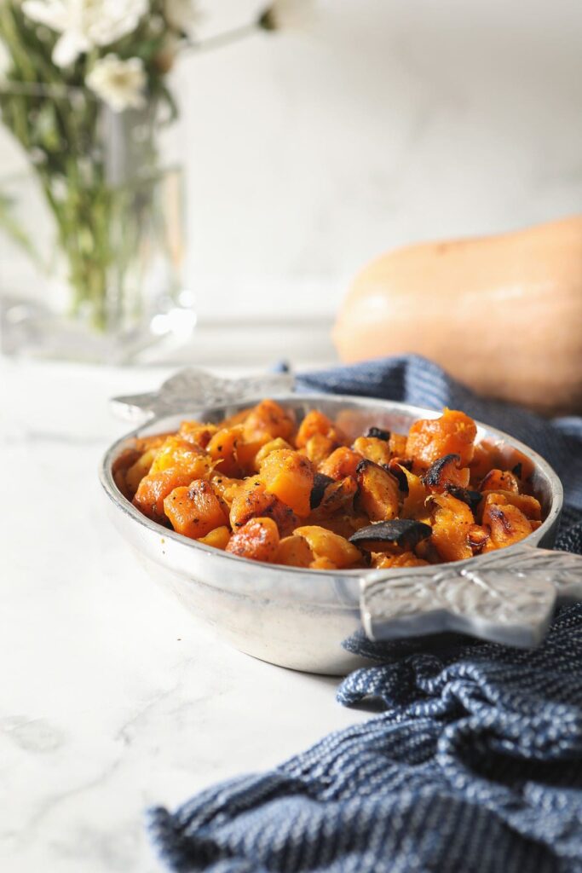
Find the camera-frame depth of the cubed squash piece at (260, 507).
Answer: Around 528 mm
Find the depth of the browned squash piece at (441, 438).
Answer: Around 581 mm
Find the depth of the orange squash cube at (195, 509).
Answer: Around 540 mm
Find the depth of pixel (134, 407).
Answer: Around 663 mm
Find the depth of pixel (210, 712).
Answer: Around 521 mm
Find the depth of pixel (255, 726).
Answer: Around 513 mm
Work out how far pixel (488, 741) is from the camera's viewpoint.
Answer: Around 480 mm
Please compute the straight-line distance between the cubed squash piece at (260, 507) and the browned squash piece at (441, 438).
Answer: Around 91 mm
